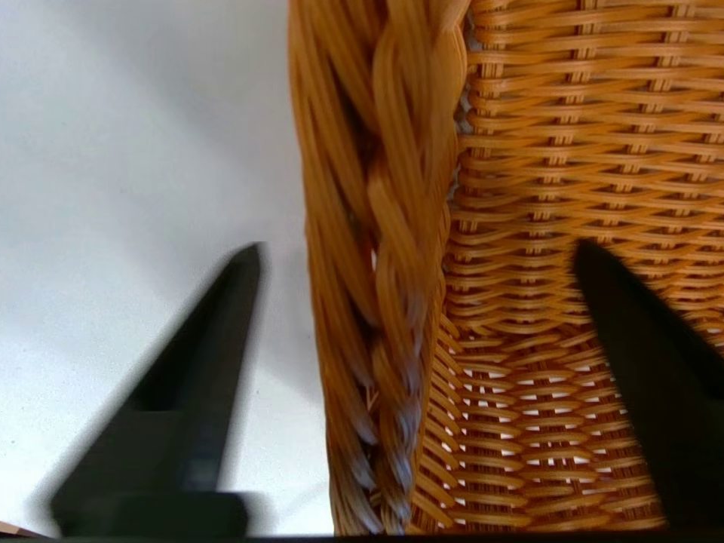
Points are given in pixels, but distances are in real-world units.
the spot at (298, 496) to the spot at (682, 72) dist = 223 millimeters
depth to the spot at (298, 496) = 226 millimeters
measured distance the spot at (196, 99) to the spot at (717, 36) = 146 millimeters
